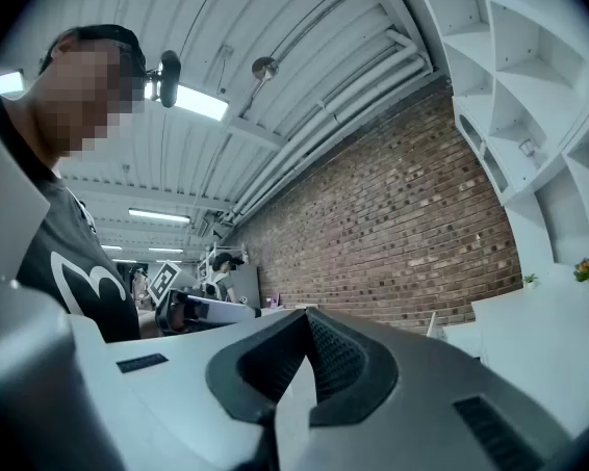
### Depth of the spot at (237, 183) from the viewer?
275.1 cm

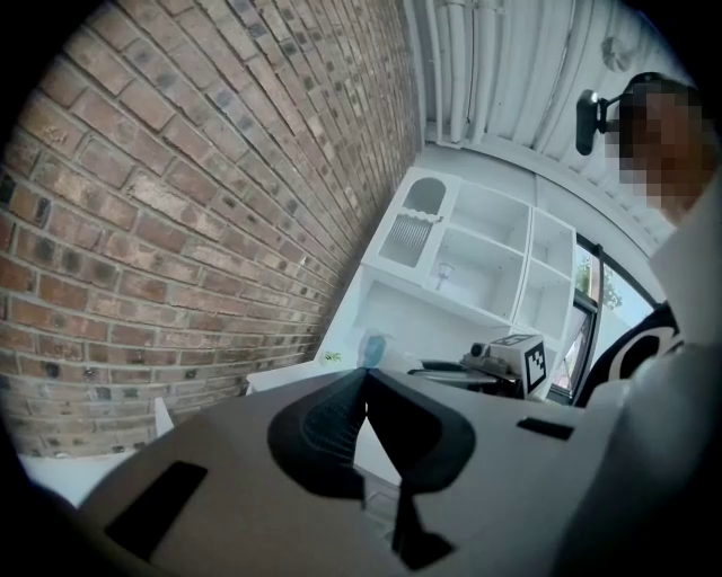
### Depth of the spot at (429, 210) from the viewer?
78.0 cm

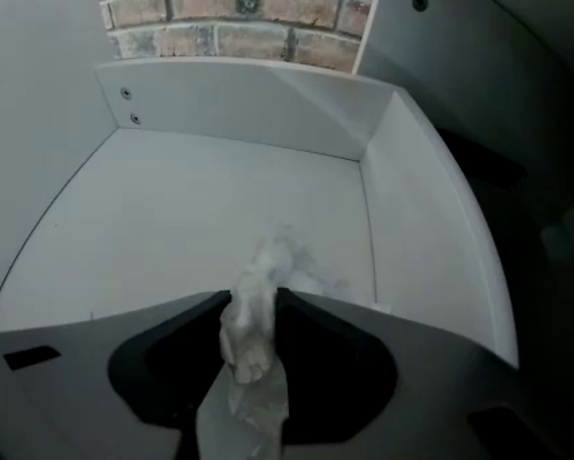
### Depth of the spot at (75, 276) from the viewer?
10.6 cm

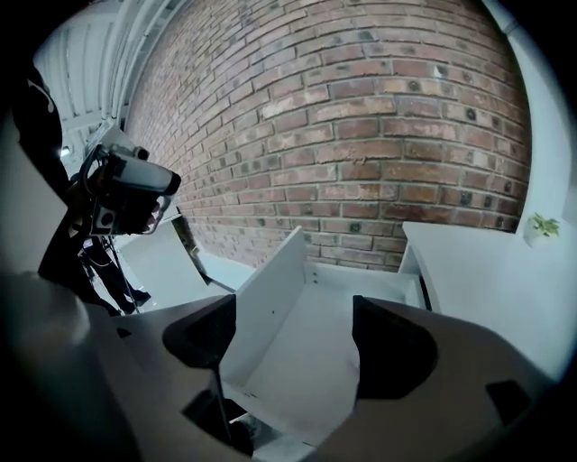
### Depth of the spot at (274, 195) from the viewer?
51.0 cm

